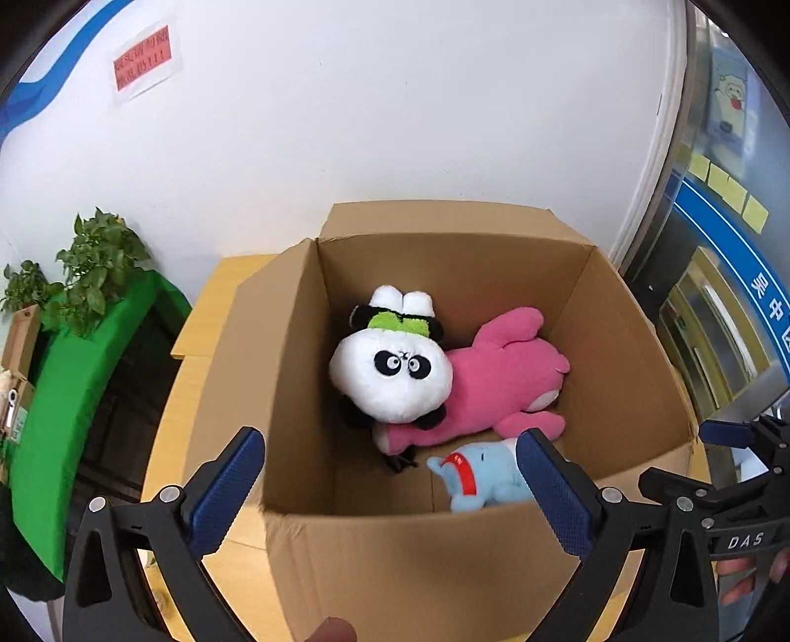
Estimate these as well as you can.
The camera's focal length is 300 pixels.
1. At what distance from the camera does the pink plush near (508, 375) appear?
Around 45.2 cm
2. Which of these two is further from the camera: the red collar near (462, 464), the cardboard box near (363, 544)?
The red collar
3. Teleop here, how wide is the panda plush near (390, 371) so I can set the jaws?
Around 14.6 cm
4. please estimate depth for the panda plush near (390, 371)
Around 35.4 cm
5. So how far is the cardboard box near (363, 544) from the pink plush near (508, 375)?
Around 35.1 cm
